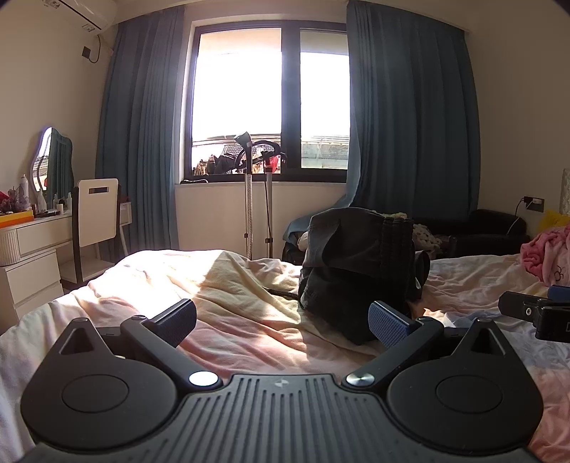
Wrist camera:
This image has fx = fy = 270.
Q: 72 centimeters: is the spot at pixel column 400, row 229 farther than that from the camera?
A: no
Q: Work out how far the spot at pixel column 195, row 74 is from the camera's viewpoint. (in centimeters) Leave out the unit.
A: 180
Q: What is the distance between the camera and the spot at pixel column 109, row 143? (in centimeters) Leave out the unit.
A: 167
Q: Identify the one closer to the camera: the spot at pixel column 64, row 287 or the spot at pixel column 162, row 38.
A: spot at pixel column 64, row 287
Q: How far away from the viewer does the spot at pixel column 416, row 99 sit? (in centimeters) Leave out the unit.
A: 163
Q: How far away from the viewer does the spot at pixel column 295, row 241 sit? (in centimeters) Leave out the unit.
A: 156
Q: Please determine how far apart the spot at pixel column 416, row 99 and the spot at pixel column 64, row 287 are. (in centimeters) Leave out the unit.
A: 263
